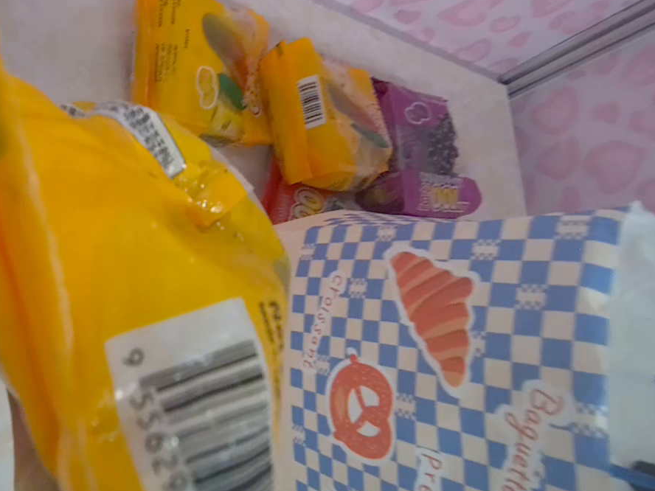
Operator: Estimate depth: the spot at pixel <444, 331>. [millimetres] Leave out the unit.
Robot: 289
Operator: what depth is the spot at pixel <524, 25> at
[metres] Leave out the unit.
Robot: 0.826
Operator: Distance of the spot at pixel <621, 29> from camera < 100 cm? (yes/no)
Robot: Yes
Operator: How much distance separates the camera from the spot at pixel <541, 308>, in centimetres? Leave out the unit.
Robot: 26.4
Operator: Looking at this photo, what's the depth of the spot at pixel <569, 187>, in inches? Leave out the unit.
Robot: 35.0
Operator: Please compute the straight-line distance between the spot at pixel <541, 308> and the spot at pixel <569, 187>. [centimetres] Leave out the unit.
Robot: 68.5
